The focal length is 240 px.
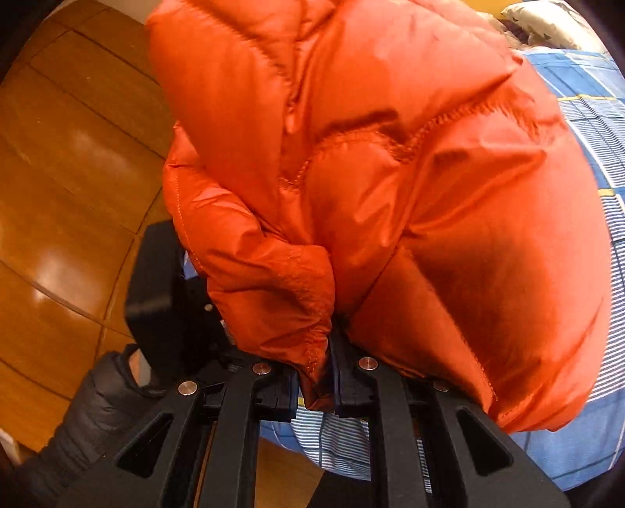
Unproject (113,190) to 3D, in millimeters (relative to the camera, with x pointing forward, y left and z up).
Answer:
(770, 905, 319)

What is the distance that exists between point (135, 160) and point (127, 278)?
0.559 meters

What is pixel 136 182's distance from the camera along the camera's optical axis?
853mm

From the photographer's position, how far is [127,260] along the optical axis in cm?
82.7

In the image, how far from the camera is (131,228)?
0.841 metres

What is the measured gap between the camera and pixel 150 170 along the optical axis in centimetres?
90.6

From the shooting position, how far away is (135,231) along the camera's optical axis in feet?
2.820

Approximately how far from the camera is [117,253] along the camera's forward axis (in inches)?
31.03

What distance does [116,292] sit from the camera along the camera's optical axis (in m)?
0.783

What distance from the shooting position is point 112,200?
2.517ft

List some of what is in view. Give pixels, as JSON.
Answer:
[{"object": "jacket", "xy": [521, 215]}, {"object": "black padded sleeve", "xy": [89, 414]}]

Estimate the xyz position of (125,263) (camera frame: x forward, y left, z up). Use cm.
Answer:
(82.0, 82.9, -1.3)

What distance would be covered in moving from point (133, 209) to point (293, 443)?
1093 millimetres

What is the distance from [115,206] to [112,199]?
0.035 meters
